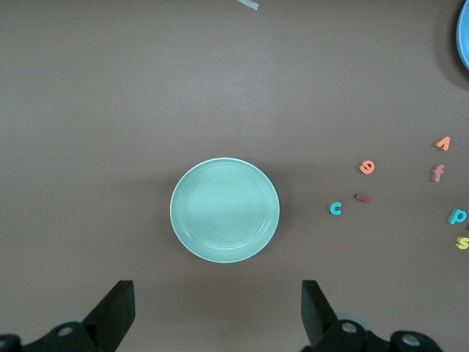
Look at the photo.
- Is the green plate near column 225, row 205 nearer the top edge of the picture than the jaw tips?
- yes
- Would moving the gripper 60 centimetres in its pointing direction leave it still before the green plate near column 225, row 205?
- no
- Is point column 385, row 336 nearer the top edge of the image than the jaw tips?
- no
